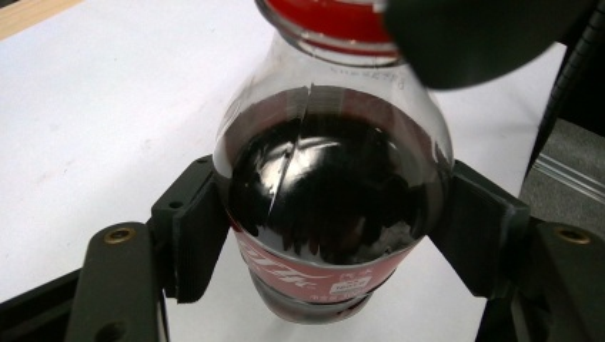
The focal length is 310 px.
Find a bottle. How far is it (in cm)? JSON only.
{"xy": [333, 158], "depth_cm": 7.0}
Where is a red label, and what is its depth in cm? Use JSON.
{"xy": [316, 284], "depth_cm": 8.7}
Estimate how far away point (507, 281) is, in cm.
7.6
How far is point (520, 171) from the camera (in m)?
0.262
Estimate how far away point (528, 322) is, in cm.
6.4
